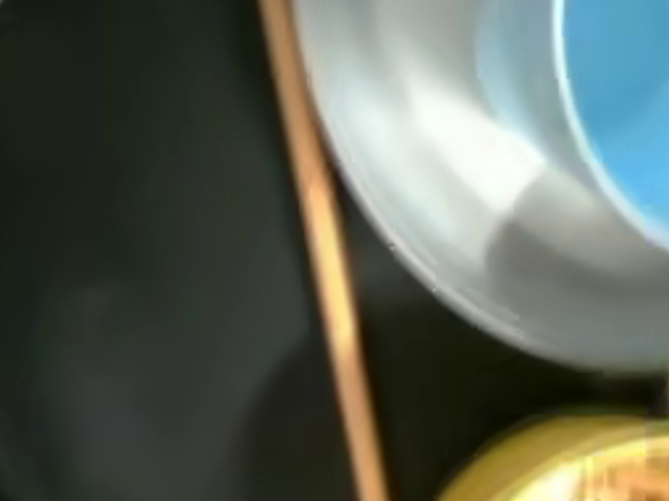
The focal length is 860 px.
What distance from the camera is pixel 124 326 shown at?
21.0 cm

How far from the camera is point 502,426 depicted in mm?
226

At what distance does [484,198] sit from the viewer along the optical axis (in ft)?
0.689

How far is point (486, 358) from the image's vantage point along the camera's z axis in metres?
0.222

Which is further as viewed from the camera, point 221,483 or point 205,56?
point 221,483

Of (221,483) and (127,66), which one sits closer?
(127,66)

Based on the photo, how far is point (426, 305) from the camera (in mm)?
217

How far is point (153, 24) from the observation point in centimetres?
19.8

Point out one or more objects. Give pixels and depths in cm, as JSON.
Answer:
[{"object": "wooden chopstick", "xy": [316, 221], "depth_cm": 20.9}]

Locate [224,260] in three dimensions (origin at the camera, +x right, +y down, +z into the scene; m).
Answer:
(-0.026, 0.003, 0.210)

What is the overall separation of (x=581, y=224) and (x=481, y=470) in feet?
0.224

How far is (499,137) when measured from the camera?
209mm

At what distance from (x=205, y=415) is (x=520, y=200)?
0.315 feet

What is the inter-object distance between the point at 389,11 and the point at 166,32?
2.00 inches

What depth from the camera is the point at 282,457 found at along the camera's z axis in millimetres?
221

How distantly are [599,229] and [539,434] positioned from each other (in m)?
0.055

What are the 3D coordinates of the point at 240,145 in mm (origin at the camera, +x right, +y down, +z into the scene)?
(-22, -25, 205)
